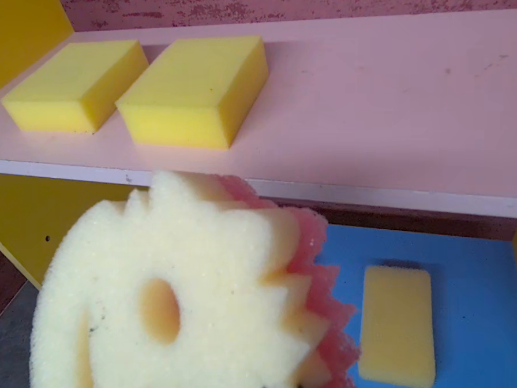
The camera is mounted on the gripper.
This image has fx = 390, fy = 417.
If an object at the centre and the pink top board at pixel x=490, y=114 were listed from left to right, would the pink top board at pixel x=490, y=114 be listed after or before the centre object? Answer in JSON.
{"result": "after"}
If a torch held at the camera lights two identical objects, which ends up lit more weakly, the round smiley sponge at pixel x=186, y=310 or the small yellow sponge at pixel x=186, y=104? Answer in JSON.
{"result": "the small yellow sponge"}
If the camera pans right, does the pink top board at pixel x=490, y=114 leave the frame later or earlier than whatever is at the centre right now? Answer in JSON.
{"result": "later"}
